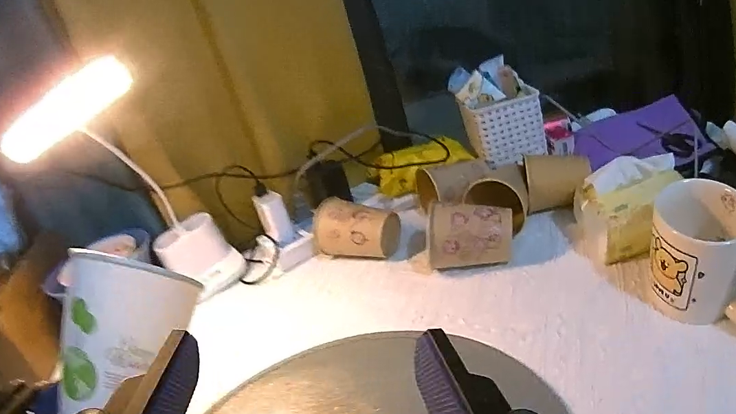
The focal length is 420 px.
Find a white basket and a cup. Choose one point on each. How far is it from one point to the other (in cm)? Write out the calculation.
White basket: pixel (508, 129), depth: about 48.9 cm
Cup: pixel (344, 229), depth: about 48.1 cm
Difference in the image plane: about 25.1 cm
Depth difference = 48.9 - 48.1 = 0.8 cm
Straight-line distance = sqrt(difference in the image plane^2 + depth difference^2) = sqrt(25.1^2 + 0.8^2) = 25.1 cm
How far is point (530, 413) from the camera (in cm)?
7.4
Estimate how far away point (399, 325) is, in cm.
38.2
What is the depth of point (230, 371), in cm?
39.9
